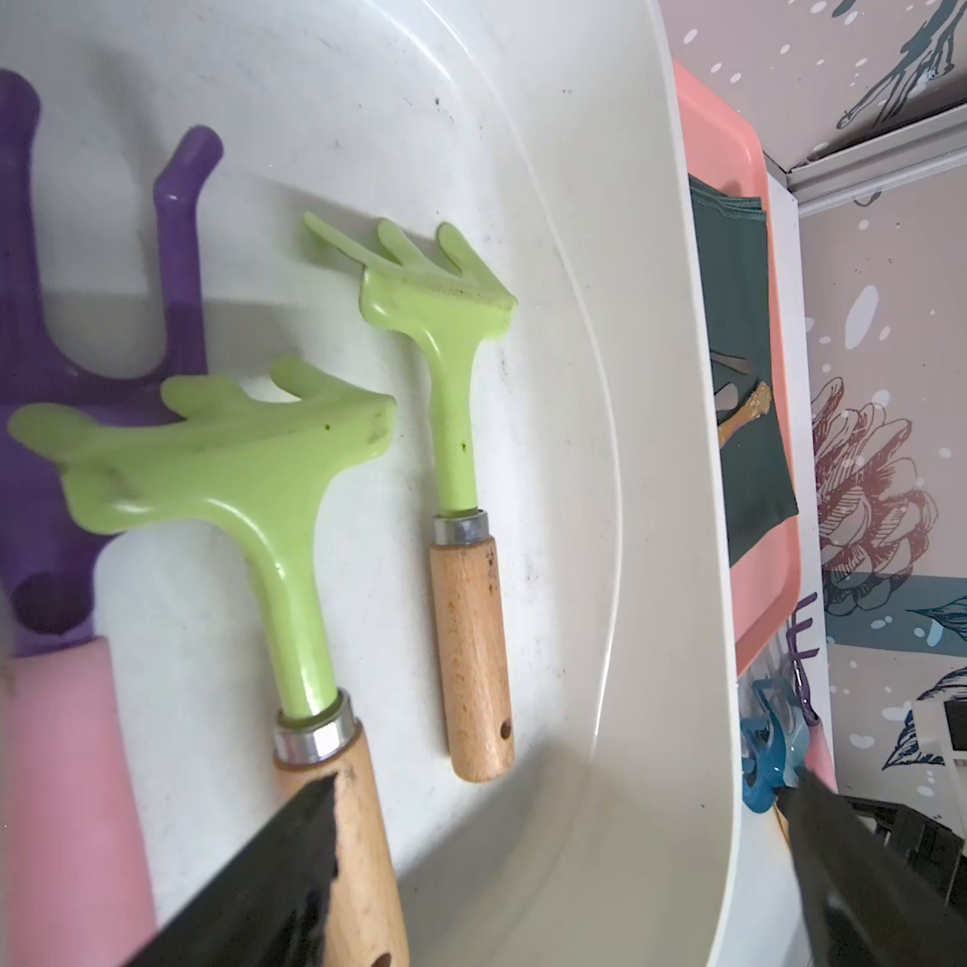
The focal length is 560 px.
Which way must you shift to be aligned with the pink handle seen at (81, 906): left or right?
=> Left, I think.
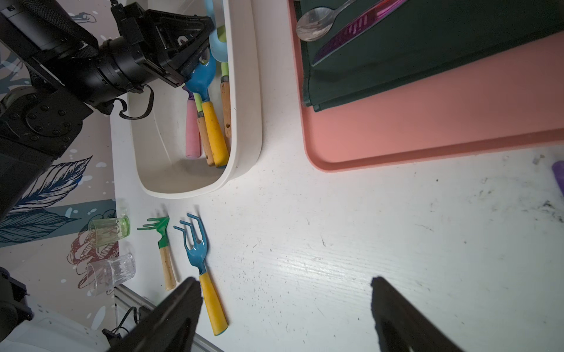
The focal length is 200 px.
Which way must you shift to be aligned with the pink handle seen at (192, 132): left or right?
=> Left, I think.
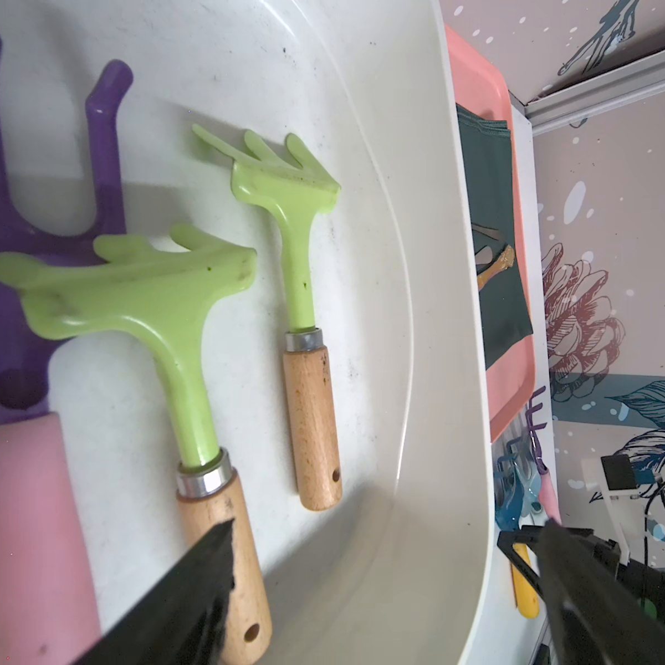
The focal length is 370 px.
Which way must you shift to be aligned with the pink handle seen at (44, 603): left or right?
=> Left, I think.
